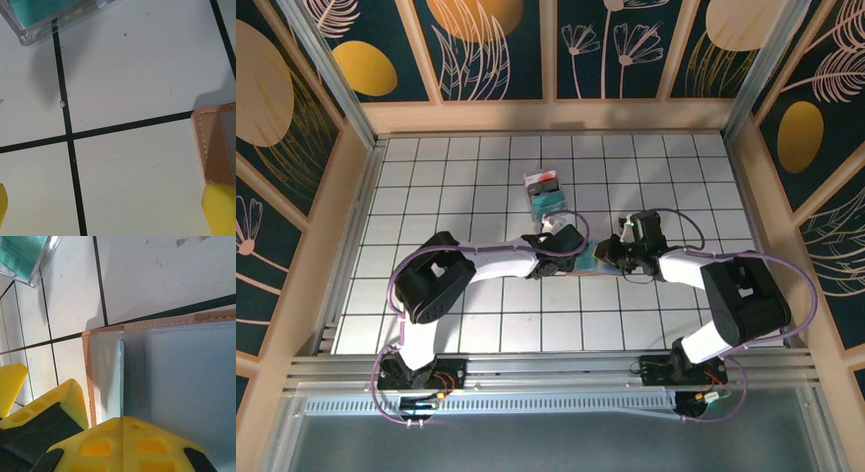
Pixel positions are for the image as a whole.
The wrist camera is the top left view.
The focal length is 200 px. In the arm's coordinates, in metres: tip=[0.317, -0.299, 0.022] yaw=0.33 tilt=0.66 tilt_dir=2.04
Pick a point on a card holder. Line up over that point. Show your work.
Card holder: at (228, 146)
Spot straight below the gripper: (106, 189)
Gap right in the picture ≈ 0.065 m
Gap up in the picture ≈ 0.023 m
Picture right, in the arm's axes = (cos(yaw), sin(yaw)) = (cos(0.33), sin(0.33)) = (0.946, 0.324)
Picture up, in the arm's axes = (-sin(yaw), cos(yaw)) = (-0.324, 0.946)
Move = gap right * picture right + gap up * picture up = 0.065 * (0.946, 0.324) + 0.023 * (-0.324, 0.946) = (0.054, 0.043) m
New position = tip + move = (0.317, -0.299) + (0.054, 0.043) = (0.371, -0.256) m
Distance to move = sqrt(0.054^2 + 0.043^2) = 0.069 m
Lined up before the move (within 0.02 m)? 0.069 >= 0.02, so no
